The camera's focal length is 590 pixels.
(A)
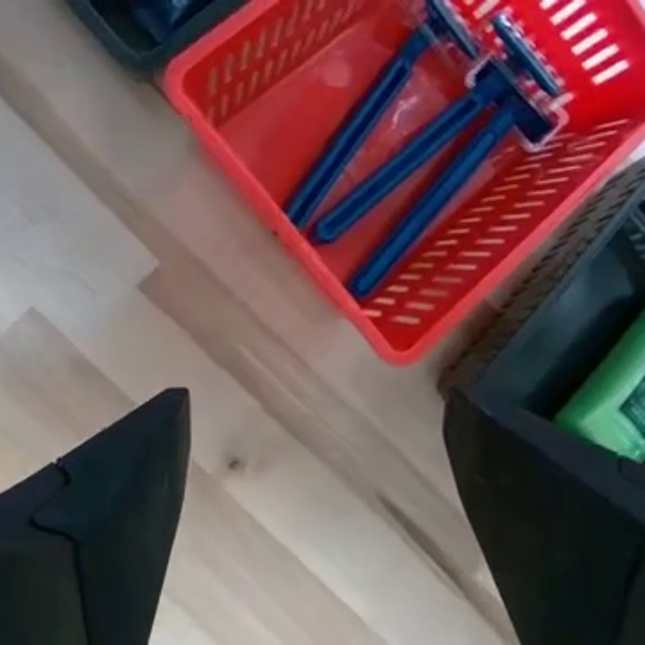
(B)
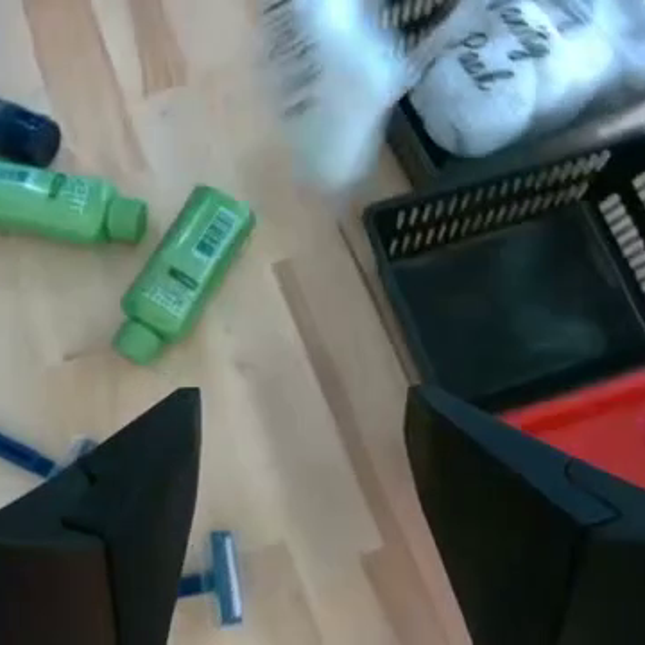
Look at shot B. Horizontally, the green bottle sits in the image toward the left.
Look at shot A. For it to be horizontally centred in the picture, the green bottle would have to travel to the left.
